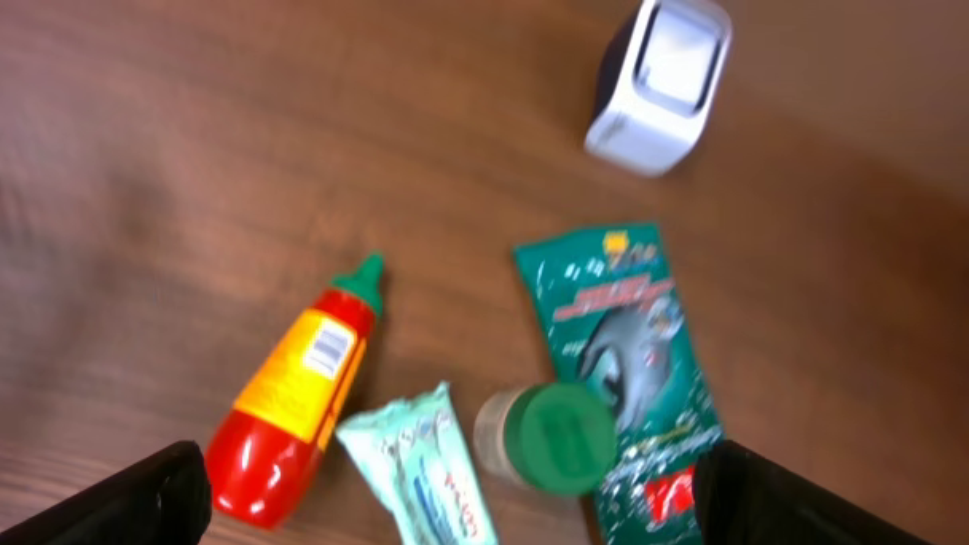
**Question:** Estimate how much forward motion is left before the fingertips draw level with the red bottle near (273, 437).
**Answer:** Roughly 5.7 inches.

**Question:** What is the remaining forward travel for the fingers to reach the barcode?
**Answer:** Roughly 7.6 inches.

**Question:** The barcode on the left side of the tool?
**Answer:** Yes.

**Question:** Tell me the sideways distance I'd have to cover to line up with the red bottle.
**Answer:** Left by 4.0 inches.

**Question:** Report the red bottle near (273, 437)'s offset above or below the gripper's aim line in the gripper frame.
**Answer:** Down by 4.9 inches.

